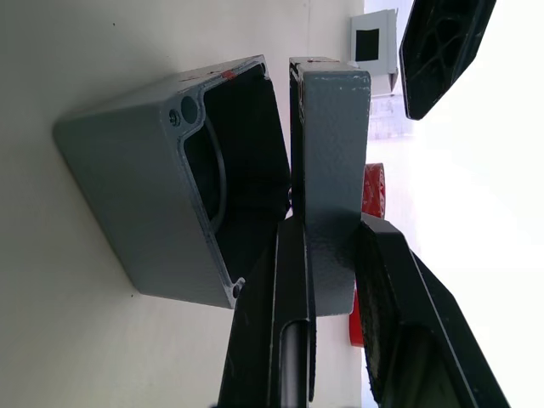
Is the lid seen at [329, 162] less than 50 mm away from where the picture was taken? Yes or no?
no

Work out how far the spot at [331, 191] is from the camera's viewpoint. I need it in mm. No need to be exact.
84 mm

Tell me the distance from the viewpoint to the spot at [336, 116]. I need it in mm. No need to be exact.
78 mm

